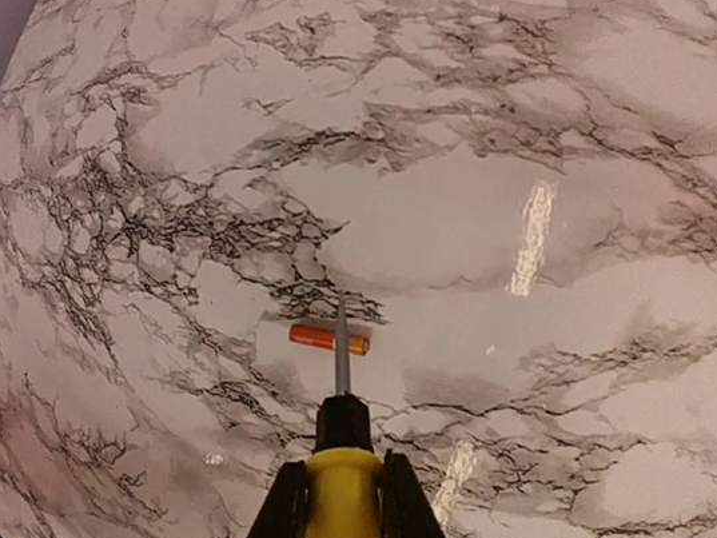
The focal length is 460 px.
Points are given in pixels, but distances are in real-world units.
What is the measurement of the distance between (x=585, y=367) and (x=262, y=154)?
0.221m

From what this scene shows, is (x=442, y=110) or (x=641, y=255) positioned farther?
(x=442, y=110)

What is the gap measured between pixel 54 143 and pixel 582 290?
44.3 cm

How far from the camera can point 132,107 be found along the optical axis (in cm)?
32.2

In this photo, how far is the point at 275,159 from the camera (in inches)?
10.71

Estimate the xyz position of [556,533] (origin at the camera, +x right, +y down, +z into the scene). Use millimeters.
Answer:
(103, 137, 198)

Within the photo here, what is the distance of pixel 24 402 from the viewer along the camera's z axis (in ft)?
1.108

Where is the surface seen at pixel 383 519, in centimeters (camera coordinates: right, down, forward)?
(0.5, 4.9, 8.1)

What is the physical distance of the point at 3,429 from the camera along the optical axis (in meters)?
0.350

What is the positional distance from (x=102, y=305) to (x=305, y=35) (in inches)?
9.62

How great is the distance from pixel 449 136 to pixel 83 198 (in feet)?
0.956

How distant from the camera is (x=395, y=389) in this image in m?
0.234

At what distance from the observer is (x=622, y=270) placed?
20.3 centimetres

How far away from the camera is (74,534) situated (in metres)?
0.305

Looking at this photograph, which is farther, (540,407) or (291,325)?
(291,325)

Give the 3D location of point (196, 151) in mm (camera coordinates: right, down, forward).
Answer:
(-110, -80, 293)

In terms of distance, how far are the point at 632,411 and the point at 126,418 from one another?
0.319 metres

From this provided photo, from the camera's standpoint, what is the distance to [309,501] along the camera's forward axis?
86 mm

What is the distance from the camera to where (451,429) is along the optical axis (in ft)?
0.731

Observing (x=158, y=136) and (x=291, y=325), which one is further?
(x=158, y=136)

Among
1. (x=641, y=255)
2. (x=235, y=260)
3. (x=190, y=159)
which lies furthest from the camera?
(x=190, y=159)

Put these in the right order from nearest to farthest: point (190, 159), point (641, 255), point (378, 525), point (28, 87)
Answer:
point (378, 525) < point (641, 255) < point (190, 159) < point (28, 87)

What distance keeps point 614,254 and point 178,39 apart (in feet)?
1.116
